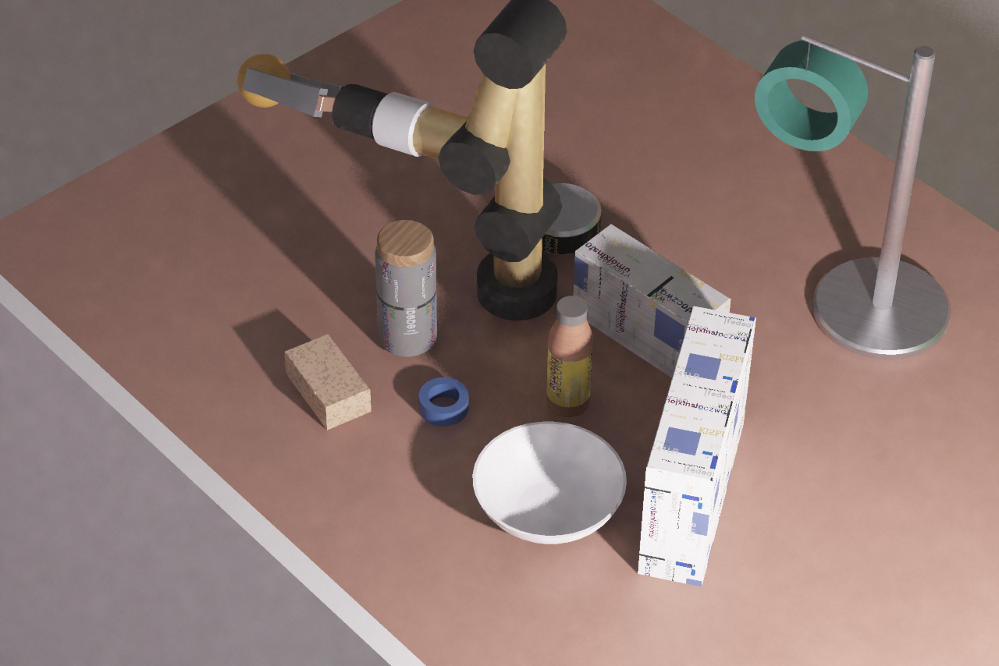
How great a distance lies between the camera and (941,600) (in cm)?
239.6

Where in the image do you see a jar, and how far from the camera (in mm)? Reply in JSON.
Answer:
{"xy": [406, 288], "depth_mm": 2533}

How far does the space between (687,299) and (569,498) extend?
24.2cm

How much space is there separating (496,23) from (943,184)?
1.73m

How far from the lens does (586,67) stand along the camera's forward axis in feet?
9.65

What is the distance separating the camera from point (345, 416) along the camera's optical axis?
254.2 cm

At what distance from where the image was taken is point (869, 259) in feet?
8.86

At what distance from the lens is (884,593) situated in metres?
2.40

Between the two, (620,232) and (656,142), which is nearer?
(620,232)

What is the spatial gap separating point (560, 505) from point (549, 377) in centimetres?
14.0

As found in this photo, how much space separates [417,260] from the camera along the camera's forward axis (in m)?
2.51

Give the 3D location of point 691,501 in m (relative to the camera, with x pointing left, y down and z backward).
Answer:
(-0.178, 0.156, -2.320)

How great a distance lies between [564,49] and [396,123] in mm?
477

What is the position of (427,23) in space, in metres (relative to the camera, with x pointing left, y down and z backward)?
(0.086, -0.371, -2.997)

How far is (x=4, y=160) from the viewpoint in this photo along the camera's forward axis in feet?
13.12

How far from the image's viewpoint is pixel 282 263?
8.887 feet

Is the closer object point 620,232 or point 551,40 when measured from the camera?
point 551,40
